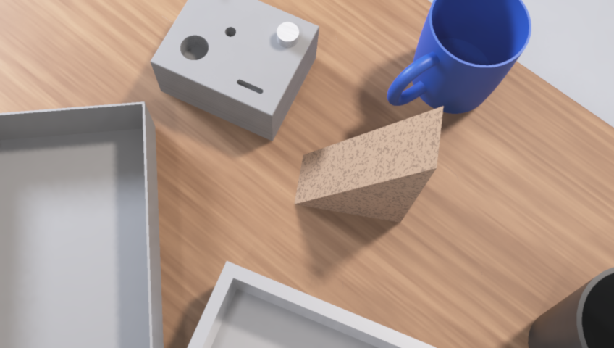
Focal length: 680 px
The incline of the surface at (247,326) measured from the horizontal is 0°.
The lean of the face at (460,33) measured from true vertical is 4°.
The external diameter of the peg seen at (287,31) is 0.6 inches.
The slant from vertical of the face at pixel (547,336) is 6°.
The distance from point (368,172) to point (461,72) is 4.0 inches.
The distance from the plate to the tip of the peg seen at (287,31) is 0.4 inches.
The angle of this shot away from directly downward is 19°.
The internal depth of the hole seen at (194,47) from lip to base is 0.7 inches.
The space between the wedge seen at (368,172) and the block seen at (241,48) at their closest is 1.0 inches.
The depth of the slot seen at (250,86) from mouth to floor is 0.2 inches.
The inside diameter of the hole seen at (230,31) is 0.3 inches.
